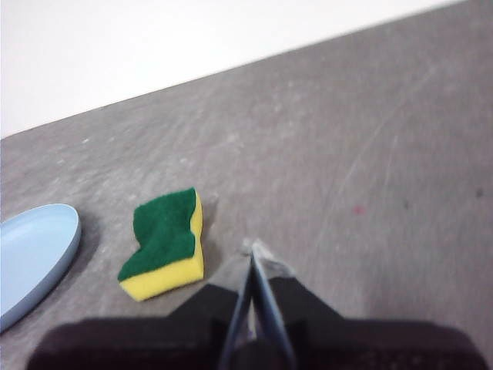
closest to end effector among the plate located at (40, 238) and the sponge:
the sponge
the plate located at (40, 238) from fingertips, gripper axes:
left by 0.263 m, down by 0.148 m, forward by 0.265 m
